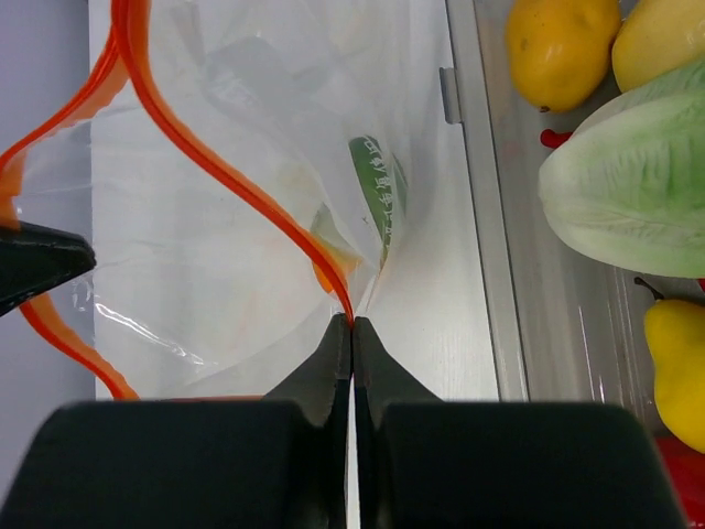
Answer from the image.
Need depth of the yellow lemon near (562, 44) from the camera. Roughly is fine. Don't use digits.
two hundred forty-nine millimetres
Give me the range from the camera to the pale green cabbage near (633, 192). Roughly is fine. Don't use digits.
one hundred ninety-four millimetres
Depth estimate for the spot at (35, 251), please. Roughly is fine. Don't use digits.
one hundred seventy-six millimetres
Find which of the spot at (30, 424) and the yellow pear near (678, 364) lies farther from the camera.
the spot at (30, 424)
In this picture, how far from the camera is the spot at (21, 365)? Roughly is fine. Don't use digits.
six hundred fifty-nine millimetres
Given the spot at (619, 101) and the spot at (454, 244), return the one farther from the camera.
the spot at (454, 244)
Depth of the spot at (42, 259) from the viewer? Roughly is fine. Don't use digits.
one hundred seventy-eight millimetres
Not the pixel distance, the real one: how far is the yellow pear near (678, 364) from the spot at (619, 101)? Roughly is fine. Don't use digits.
one hundred forty-six millimetres
